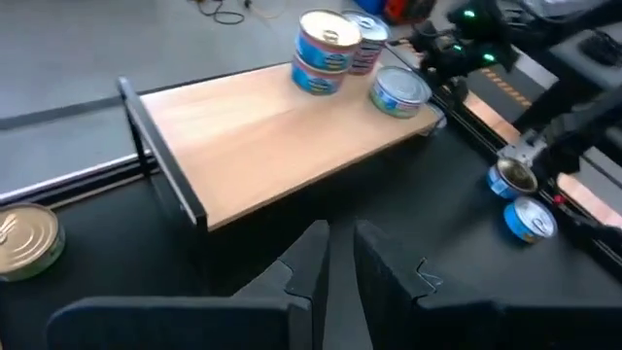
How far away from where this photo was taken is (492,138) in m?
0.732

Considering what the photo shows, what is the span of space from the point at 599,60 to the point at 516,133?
1.091ft

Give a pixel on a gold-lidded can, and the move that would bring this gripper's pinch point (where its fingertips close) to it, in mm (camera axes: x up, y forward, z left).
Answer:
(23, 242), offset (-56, 251, 346)

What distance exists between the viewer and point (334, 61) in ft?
1.350

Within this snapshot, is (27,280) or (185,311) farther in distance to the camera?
(27,280)

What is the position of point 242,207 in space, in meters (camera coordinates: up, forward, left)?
(-0.030, 0.322, 0.073)

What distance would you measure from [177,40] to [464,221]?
205.0 centimetres

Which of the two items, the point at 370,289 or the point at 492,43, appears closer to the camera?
the point at 370,289

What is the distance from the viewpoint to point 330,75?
430 millimetres

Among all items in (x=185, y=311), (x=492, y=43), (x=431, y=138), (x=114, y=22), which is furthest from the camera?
(x=114, y=22)

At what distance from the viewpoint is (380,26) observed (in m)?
0.499

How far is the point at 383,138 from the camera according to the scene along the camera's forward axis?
43.5 cm

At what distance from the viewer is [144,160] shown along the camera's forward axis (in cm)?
46.6

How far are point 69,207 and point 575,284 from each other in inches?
32.42

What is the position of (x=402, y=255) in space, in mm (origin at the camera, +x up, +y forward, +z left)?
(-19, 77, -22)

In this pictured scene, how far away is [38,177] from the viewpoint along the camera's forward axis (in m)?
1.257

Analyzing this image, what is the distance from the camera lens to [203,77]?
184.5 cm

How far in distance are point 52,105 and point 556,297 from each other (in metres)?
1.983
